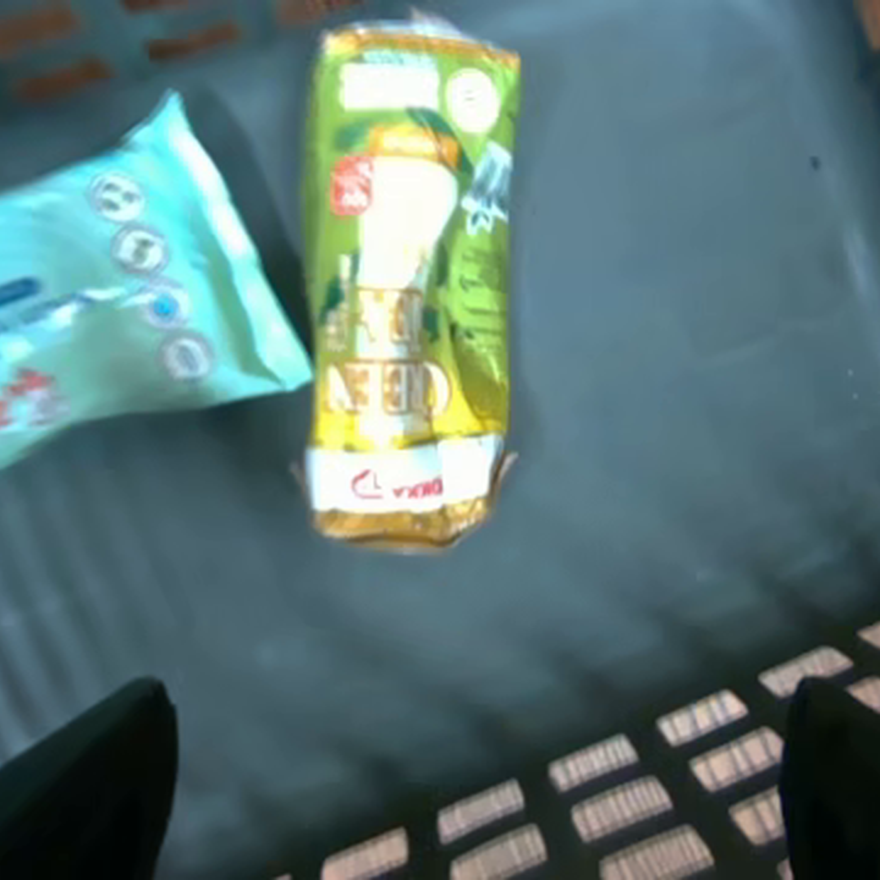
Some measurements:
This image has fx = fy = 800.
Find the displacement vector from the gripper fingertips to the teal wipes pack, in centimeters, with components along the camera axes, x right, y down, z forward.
-10.7, -7.0, 11.4
